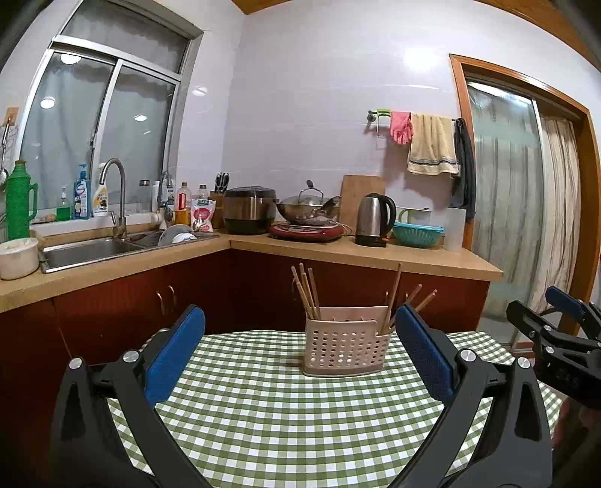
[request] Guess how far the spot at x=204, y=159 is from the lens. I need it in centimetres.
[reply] Maybe 148.2 centimetres.
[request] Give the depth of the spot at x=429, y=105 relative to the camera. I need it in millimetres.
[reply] The spot at x=429, y=105 sits about 1066 millimetres away.
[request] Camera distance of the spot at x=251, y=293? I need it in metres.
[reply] The camera is 1.009 metres from the spot at x=251, y=293.
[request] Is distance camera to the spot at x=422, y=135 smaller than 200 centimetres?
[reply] Yes.
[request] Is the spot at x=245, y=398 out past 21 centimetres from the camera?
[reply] Yes.
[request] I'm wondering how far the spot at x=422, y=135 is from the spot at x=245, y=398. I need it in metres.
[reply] My estimate is 1.366 metres.
